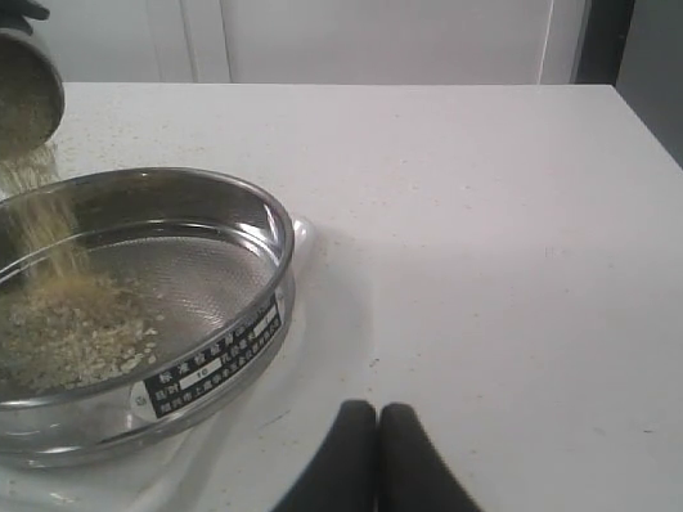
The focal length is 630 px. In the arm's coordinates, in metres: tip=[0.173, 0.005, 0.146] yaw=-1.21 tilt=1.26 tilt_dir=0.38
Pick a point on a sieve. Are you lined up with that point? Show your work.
Sieve: pixel (201, 241)
Spot straight below the gripper: below the image
Error right in the image ~ -0.123 m
Error up in the image ~ 0.284 m
Image right, in the arm's axes = (cos(yaw), sin(yaw)) = (cos(-1.21), sin(-1.21)) = (0.353, -0.936)
Image up, in the arm's axes = (-sin(yaw), cos(yaw)) = (0.936, 0.353)
Move = error right * image right + error up * image up = -0.123 * (0.353, -0.936) + 0.284 * (0.936, 0.353) = (0.222, 0.215) m
New position = tip + move = (0.173, 0.005) + (0.222, 0.215) = (0.395, 0.220) m
Distance to move = sqrt(0.222**2 + 0.215**2) = 0.309 m
Lined up (within 0.02 m)? 0.309 >= 0.02, so no
